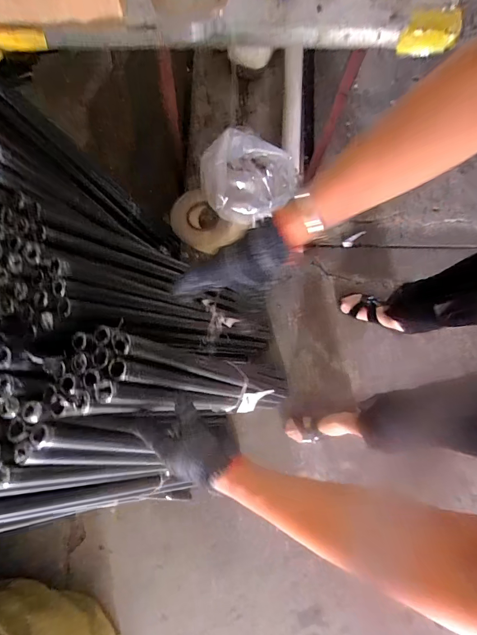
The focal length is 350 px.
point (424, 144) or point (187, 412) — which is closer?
point (424, 144)

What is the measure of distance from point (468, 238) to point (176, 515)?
137.6cm

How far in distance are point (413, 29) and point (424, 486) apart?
122.1 cm

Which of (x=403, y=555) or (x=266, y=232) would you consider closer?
(x=403, y=555)

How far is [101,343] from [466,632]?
1.325ft

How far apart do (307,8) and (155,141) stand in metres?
0.611

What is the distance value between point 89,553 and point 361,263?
1.302 m

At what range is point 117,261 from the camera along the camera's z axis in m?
0.579

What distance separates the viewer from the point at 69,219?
52.0 cm

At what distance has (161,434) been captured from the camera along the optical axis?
41.7cm

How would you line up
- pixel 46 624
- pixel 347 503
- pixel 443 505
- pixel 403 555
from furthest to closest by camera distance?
pixel 443 505 > pixel 46 624 > pixel 347 503 > pixel 403 555

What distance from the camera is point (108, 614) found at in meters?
0.946

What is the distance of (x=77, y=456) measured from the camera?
0.413 meters

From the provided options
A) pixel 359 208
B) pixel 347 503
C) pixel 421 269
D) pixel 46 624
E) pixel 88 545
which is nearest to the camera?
pixel 347 503

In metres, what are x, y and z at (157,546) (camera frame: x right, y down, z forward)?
(-0.277, 0.754, 1.045)

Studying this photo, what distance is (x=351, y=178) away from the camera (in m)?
0.371

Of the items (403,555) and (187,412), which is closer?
(403,555)

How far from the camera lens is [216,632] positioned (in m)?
0.976

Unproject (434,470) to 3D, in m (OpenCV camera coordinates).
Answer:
(0.626, 0.522, 1.210)

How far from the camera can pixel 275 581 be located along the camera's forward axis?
3.475 ft

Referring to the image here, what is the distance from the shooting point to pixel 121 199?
794mm

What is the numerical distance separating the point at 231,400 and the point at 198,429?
34.2 cm

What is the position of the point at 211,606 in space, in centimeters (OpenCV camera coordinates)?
(-9.5, 89.6, 99.2)
